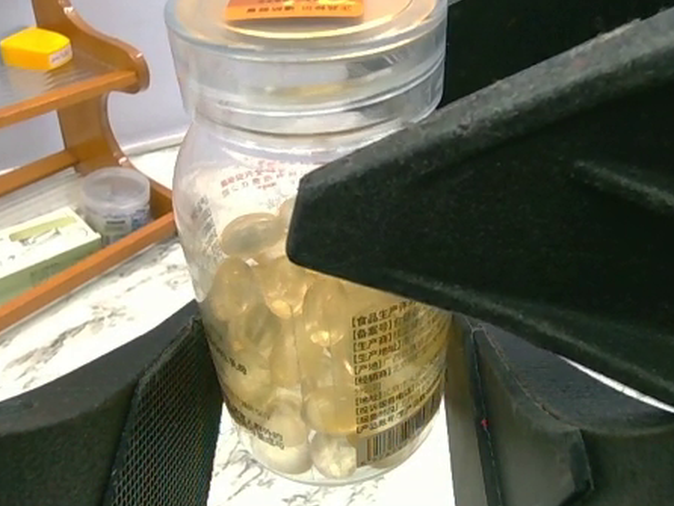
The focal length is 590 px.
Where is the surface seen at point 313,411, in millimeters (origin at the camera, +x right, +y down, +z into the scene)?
(-4, 29, 111)

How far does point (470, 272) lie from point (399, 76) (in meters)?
0.028

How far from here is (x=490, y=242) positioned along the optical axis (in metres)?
0.073

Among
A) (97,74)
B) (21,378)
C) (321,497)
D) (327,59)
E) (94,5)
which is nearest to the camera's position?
(327,59)

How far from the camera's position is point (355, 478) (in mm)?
124

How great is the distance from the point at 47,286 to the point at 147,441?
1.442 feet

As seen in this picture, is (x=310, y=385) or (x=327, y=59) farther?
(x=310, y=385)

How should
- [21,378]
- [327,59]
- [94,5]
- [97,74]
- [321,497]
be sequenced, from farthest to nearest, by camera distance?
[94,5]
[97,74]
[321,497]
[21,378]
[327,59]

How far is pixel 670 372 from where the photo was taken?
71 mm

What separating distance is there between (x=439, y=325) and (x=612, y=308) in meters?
0.041

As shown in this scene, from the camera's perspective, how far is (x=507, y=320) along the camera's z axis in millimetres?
76

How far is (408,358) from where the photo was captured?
107 mm

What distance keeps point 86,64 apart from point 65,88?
0.049 m

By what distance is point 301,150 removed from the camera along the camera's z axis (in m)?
0.083

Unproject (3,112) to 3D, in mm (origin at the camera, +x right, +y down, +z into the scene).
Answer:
(-244, -103, 438)

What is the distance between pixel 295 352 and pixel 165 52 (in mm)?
662

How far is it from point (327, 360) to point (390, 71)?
0.050 m

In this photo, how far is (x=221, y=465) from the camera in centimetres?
40.8

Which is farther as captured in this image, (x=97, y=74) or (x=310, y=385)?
(x=97, y=74)

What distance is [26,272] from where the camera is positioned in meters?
0.487

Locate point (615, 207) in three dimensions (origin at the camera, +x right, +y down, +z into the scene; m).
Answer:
(0.031, -0.005, 0.065)

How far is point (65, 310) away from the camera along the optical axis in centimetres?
50.1

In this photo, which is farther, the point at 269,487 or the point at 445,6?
the point at 269,487
